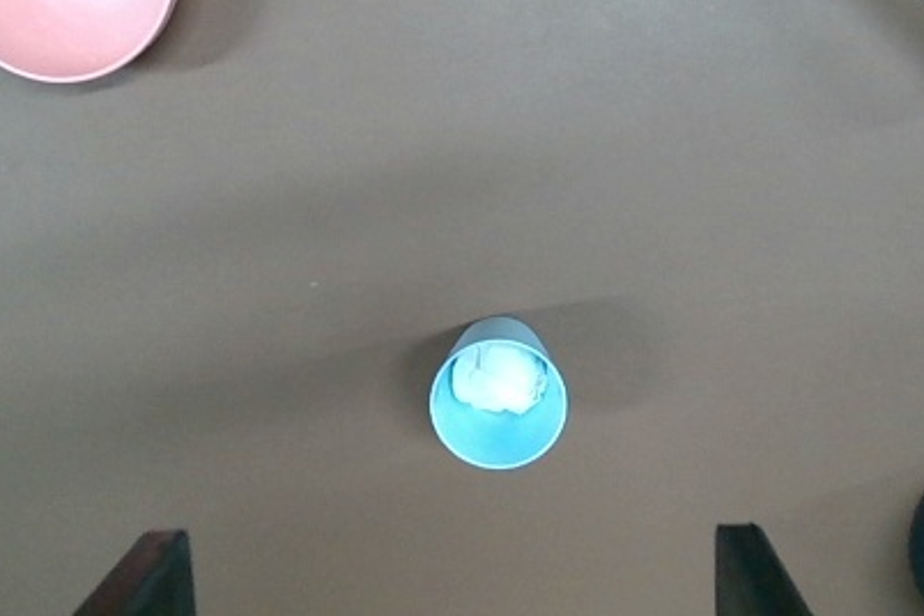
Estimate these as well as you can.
**How far ahead of the fingertips, along the gripper's axis, is the cup @ (x=497, y=396)?
A. 32.5 in
B. 6.8 in
C. 14.9 in
D. 3.1 in**
C

